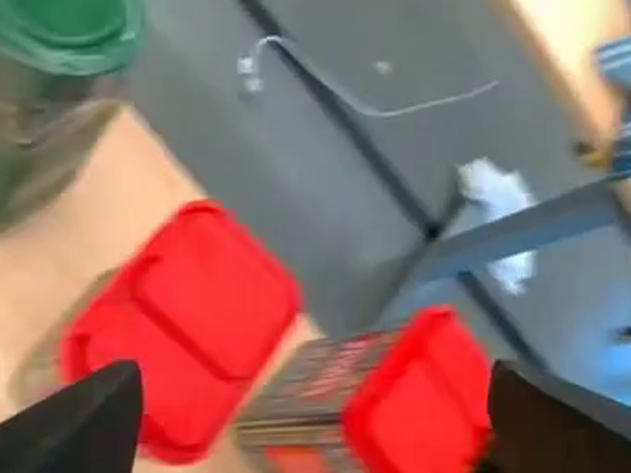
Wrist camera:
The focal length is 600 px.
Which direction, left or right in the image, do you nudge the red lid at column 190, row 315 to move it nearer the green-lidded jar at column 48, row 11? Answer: left
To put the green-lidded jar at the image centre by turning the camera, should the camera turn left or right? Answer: left
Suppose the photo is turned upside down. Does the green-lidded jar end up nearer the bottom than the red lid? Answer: yes
